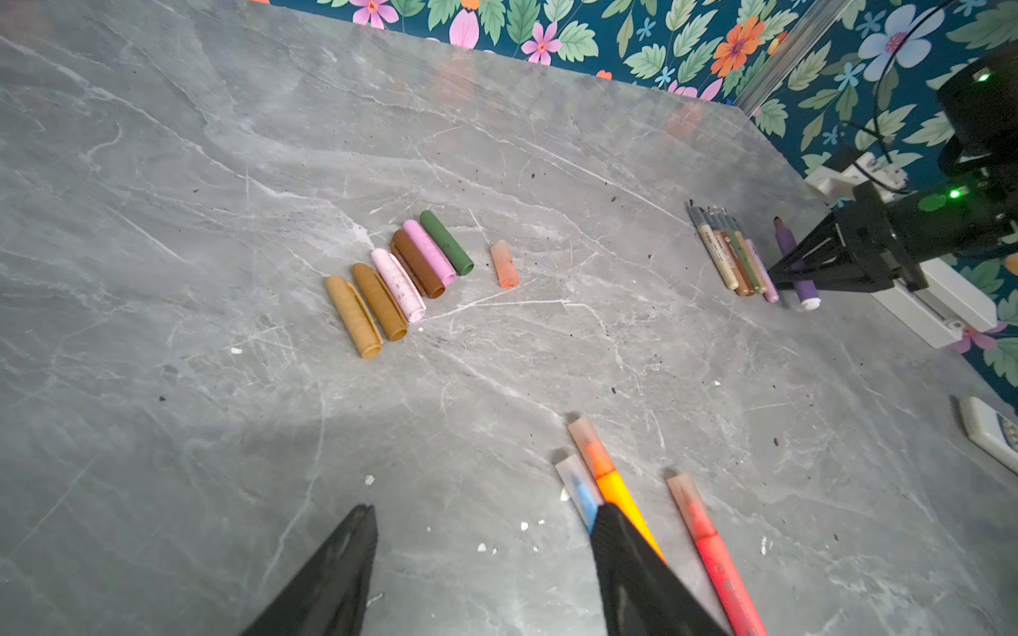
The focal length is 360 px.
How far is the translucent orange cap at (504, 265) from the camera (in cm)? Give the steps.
Physical size ≈ 4.0 cm
Edge pixels: (497, 242), (512, 289)
Size in pixels = √((512 - 497)² + (289 - 242)²) = 49 px
Distance from the camera = focal length · physical size / size in pixels = 360 · 4.0 / 49 = 29.4 cm
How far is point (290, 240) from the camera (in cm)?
25.3
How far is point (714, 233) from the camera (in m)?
0.410
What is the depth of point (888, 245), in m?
0.308
